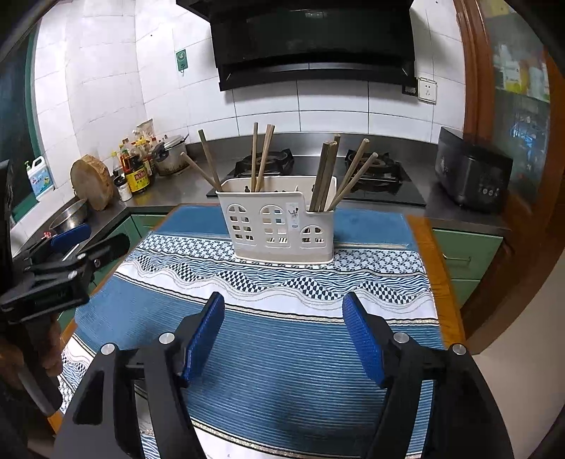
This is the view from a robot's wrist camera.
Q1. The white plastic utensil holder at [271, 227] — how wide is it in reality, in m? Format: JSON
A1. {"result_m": 0.185}

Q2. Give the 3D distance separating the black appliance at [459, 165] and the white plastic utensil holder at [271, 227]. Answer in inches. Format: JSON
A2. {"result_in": 25.1}

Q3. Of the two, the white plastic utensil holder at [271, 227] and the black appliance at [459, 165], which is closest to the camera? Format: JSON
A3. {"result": "white plastic utensil holder"}

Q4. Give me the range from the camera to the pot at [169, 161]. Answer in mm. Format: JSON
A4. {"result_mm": 997}

